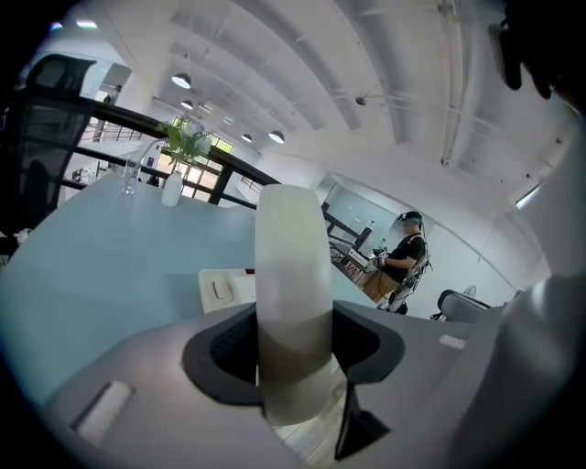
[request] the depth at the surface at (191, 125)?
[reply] 0.9 feet
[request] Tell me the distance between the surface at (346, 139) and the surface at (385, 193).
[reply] 7.0 feet
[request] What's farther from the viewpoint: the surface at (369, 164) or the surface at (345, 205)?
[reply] the surface at (345, 205)
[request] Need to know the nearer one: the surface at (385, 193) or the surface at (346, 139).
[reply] the surface at (385, 193)
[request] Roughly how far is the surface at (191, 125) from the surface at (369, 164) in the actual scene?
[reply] 12.6 feet
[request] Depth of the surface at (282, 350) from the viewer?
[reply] 0.3 feet
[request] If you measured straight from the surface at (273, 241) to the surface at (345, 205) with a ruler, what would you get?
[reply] 17.0 feet
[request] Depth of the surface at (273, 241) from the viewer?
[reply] 0.3 feet
